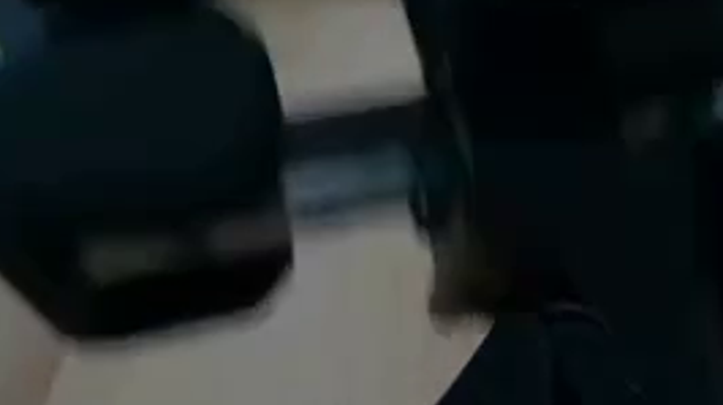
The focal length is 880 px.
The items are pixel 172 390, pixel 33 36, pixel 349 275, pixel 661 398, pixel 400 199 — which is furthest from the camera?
pixel 33 36

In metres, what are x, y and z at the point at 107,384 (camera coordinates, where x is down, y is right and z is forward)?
(0.059, -0.082, 0.299)

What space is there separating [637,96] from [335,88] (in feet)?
0.943

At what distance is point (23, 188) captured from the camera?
104mm

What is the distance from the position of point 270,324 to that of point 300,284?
0.020 metres

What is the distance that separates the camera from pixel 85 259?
121mm

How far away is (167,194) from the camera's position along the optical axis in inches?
4.16

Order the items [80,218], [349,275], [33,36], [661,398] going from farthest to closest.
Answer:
[33,36], [349,275], [80,218], [661,398]

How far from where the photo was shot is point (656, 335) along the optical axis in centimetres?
11.4

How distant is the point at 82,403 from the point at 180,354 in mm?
33

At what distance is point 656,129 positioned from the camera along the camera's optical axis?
116 mm

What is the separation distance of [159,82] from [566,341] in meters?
0.057

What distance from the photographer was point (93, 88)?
11.0cm

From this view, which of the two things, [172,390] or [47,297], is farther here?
[172,390]

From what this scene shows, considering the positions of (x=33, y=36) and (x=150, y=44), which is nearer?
(x=150, y=44)

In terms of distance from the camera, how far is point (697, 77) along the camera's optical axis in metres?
0.124

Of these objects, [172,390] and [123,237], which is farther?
[172,390]

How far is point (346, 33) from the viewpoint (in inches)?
17.00

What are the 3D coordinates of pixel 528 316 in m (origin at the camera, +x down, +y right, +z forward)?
(0.013, 0.020, 0.102)

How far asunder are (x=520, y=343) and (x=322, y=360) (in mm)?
208

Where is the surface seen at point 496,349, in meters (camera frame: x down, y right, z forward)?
(0.015, 0.014, 0.092)

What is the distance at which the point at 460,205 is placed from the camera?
0.121 meters

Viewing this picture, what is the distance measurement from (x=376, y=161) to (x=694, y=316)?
0.167ft
